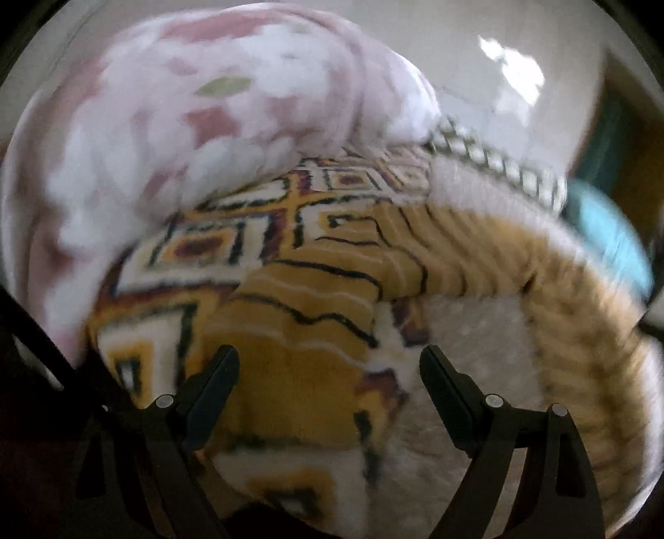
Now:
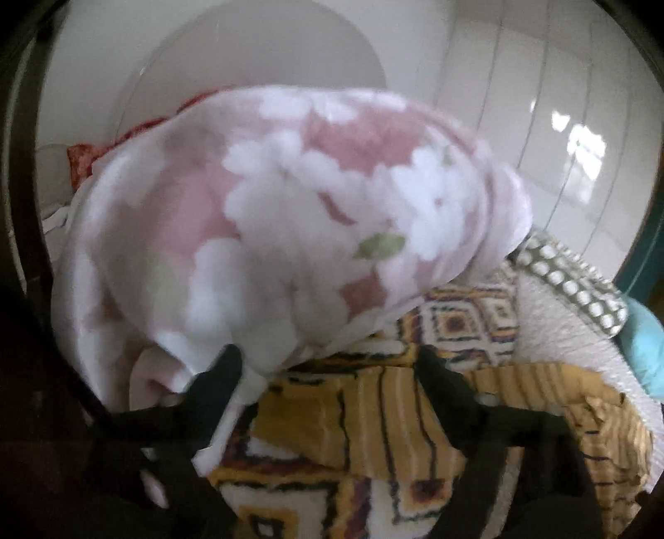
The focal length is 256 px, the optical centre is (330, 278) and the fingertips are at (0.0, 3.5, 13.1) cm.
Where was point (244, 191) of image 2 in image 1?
[106, 72]
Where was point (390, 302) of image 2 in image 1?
[246, 133]
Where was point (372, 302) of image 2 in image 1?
[222, 130]
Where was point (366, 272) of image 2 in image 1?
[209, 105]
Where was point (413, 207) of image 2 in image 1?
[257, 58]
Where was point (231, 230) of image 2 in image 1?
[95, 93]
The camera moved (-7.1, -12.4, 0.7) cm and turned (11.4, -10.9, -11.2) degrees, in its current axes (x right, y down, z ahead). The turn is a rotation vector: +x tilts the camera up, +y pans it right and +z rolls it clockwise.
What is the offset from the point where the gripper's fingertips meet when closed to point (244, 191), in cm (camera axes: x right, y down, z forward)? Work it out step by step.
Same point in image 1: (106, 72)
Lens distortion: too large to triangulate
Depth ≈ 15.8 cm
Right of the camera ≈ -5.8 cm
Down from the camera ≈ -5.8 cm
From the fingertips = (right, down, depth) − fingertips = (-5.8, -5.8, 15.8) − (0.0, 3.5, 13.1) = (-5.8, -9.3, 2.7) cm
Would the fingertips close on that exact spot? no
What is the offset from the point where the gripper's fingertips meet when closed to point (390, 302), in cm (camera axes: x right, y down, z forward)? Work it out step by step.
Same point in image 1: (246, 133)
Lens distortion: too large to triangulate
Depth ≈ 23.5 cm
Right of the camera = (x − centre x) × depth / focal length = (390 − 330) × 23.5 / 256 = 5.5 cm
Down from the camera = (y − centre y) × depth / focal length = (302 − 278) × 23.5 / 256 = 2.2 cm
From the fingertips = (right, down, depth) − fingertips = (5.5, 2.2, 23.5) − (0.0, 3.5, 13.1) = (5.5, -1.3, 10.4) cm
Would the fingertips close on that exact spot? no
